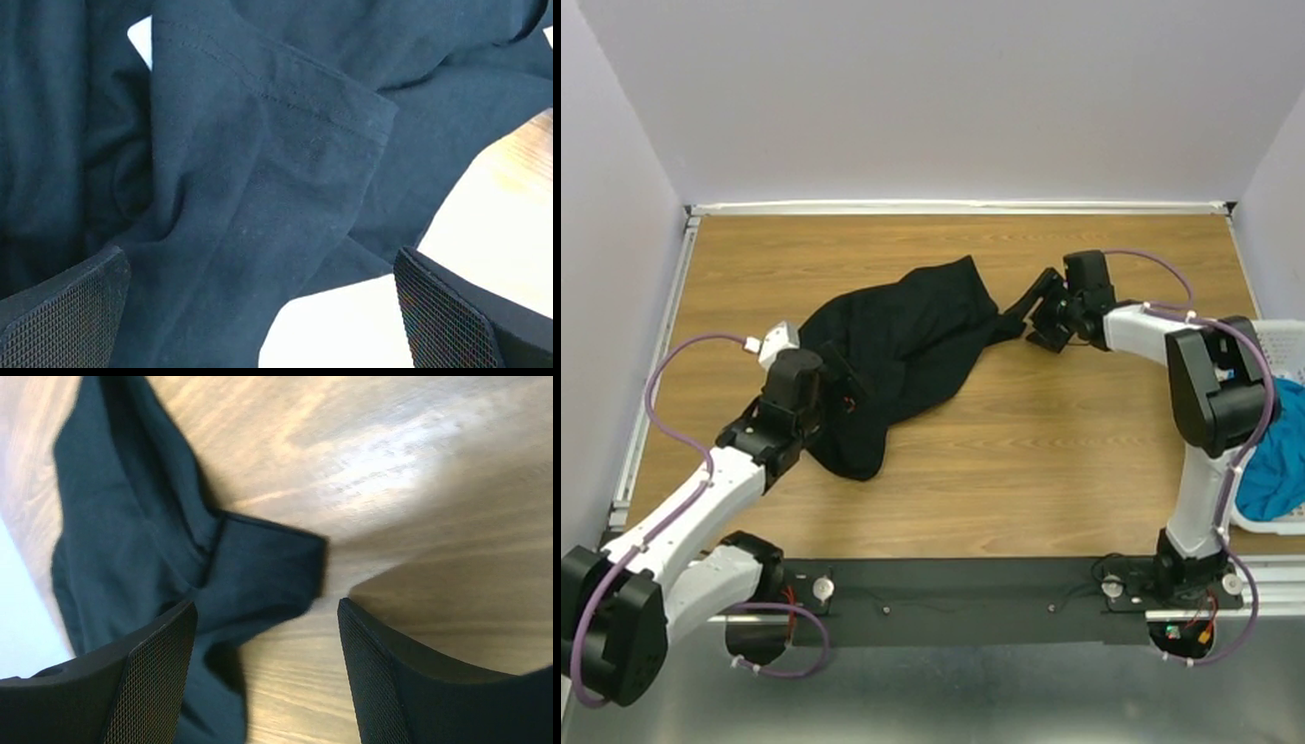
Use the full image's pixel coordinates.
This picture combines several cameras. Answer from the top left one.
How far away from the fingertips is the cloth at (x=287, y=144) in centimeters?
7.4cm
